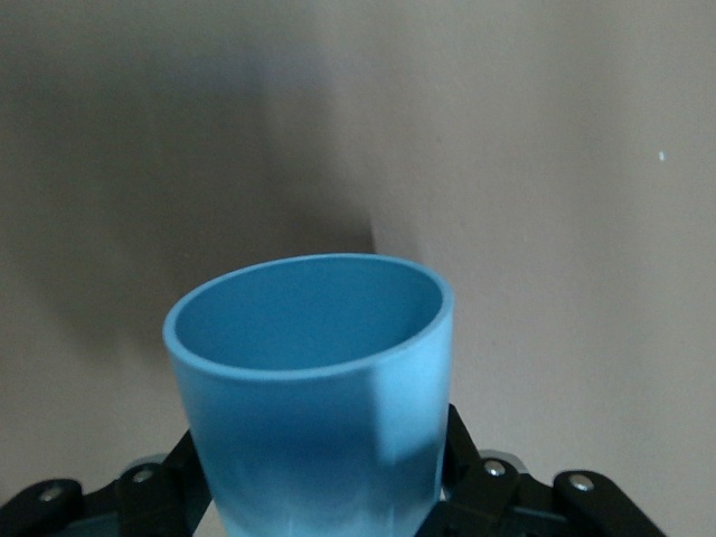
* **3D distance between the point at (203, 393) and the point at (36, 258):** 11 cm.
* **pixel of the cup:** (312, 393)
* **lens-to-point at (503, 304) distance:** 18 cm.
